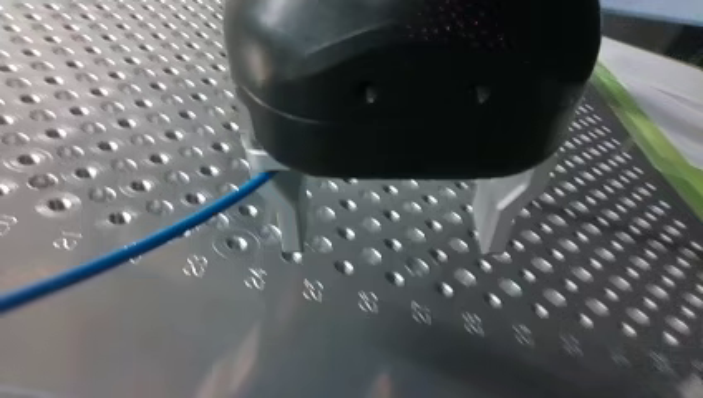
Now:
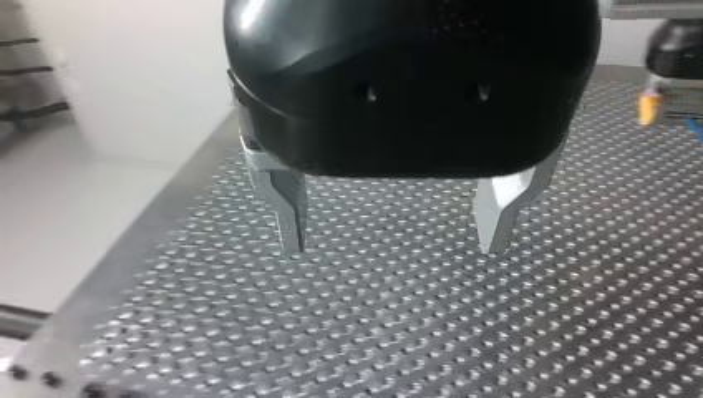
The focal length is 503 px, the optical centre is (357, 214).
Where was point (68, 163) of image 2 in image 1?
out of view
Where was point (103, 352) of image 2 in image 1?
out of view
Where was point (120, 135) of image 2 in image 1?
out of view
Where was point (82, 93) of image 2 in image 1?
out of view
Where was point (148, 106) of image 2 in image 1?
out of view
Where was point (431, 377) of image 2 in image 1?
out of view
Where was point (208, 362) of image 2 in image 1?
out of view
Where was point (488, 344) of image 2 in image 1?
out of view
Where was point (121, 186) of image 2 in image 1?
out of view
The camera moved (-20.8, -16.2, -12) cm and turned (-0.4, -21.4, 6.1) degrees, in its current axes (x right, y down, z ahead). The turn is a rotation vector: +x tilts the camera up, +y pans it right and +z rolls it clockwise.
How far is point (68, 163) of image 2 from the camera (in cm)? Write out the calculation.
In image 1: out of view, so can't triangulate
Depth ≈ 192.8 cm
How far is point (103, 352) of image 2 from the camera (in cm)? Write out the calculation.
In image 1: out of view, so can't triangulate
Depth ≈ 40.3 cm
